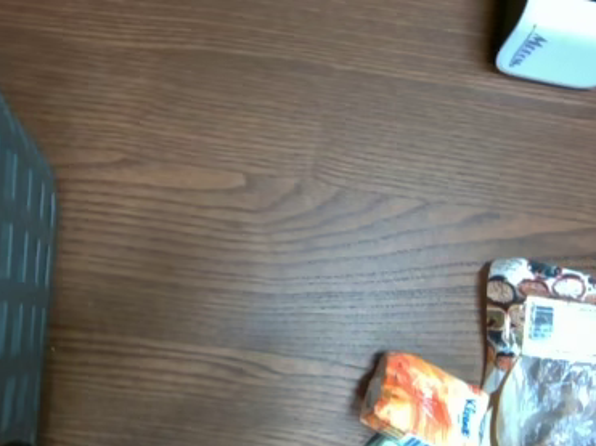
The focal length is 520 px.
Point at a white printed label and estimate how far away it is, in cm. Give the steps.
Position in the image: (563, 336)
Endpoints: (561, 358), (568, 302)
Size in the image = sqrt((568 - 561)**2 + (358 - 302)**2) = 56 px
Physical size ~ 3.7 cm
Distance = focal length * physical size / size in the image = 520 * 3.7 / 56 = 34.4 cm
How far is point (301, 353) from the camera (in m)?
0.36
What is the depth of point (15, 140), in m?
0.25
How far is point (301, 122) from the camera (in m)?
0.37
